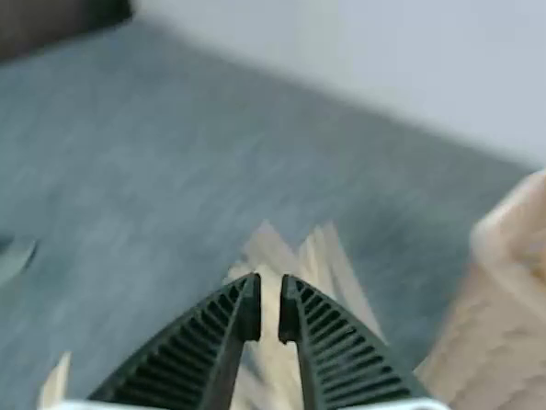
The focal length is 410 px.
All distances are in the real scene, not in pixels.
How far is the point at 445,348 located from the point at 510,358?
0.127 ft

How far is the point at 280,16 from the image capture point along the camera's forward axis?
522 millimetres

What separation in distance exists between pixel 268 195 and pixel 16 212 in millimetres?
218

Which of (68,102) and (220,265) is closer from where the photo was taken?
(220,265)

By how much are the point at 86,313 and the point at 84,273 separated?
0.118 ft

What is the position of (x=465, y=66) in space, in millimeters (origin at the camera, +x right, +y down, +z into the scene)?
(195, -140, 413)

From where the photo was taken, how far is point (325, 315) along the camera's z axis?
0.104 metres

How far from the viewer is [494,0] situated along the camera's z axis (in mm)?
363

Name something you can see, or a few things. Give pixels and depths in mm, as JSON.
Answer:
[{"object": "chopsticks", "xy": [320, 267], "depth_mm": 324}, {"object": "basket wall", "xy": [514, 296], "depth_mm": 140}]

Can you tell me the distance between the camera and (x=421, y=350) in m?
0.277

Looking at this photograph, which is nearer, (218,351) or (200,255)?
(218,351)

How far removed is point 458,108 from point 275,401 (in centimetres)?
35.3

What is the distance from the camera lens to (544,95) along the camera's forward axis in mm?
380

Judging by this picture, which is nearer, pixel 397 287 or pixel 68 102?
pixel 397 287

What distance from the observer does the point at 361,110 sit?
1.587 feet

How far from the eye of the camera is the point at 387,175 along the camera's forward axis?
40.3 centimetres

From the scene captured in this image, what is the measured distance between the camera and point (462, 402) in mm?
206

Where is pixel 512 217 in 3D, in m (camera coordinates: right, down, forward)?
(0.098, 0.005, 0.167)
